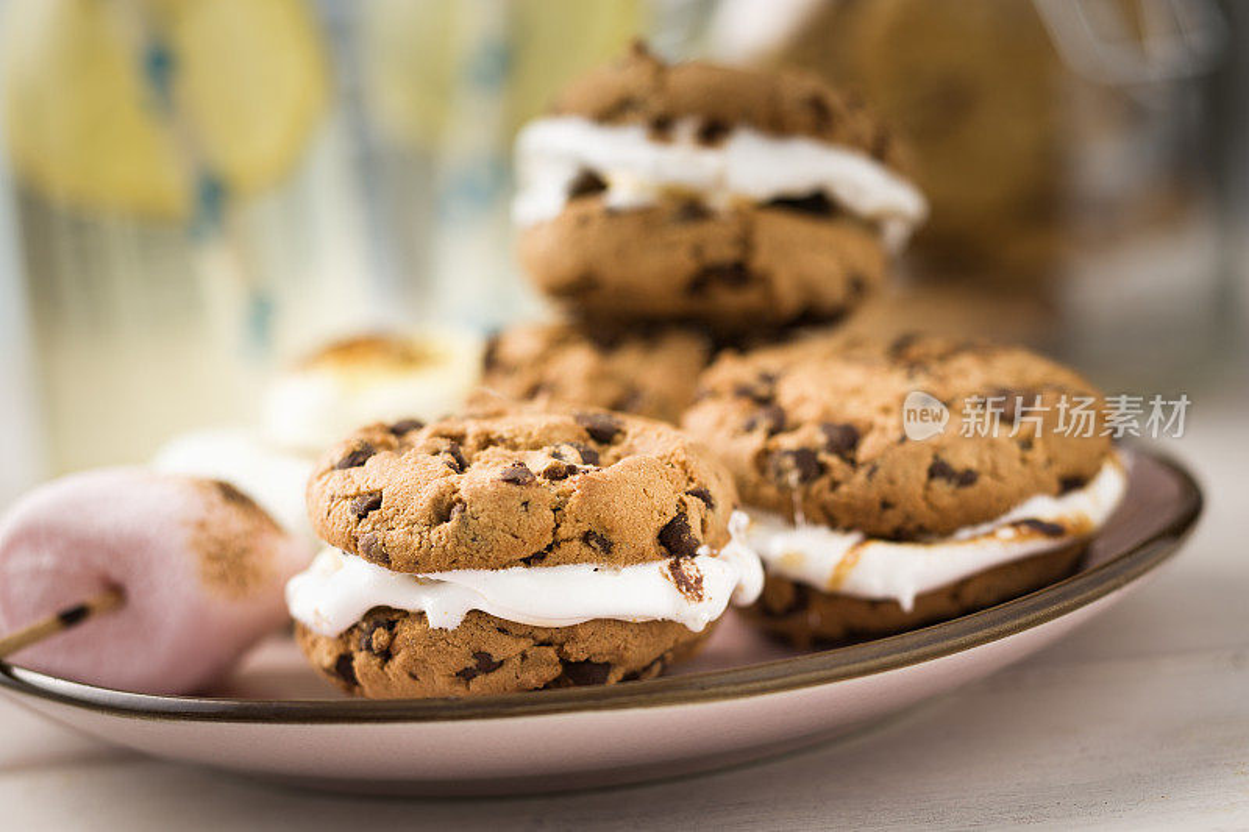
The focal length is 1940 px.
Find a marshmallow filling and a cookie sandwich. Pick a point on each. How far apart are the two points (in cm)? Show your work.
Marshmallow filling: at (530, 592), depth: about 26.6 cm
Cookie sandwich: at (515, 556), depth: about 26.4 cm
Gap in the image plane: about 0.5 cm
Depth gap = 26.6 - 26.4 = 0.2 cm
Distance = sqrt(gap in the image plane^2 + depth gap^2) = sqrt(0.5^2 + 0.2^2) = 0.5 cm
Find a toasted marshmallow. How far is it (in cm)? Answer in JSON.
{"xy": [370, 386], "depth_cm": 39.0}
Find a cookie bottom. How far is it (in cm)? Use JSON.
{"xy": [489, 654], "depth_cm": 26.9}
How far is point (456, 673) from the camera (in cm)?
27.1
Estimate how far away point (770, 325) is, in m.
0.355
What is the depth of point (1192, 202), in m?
0.511
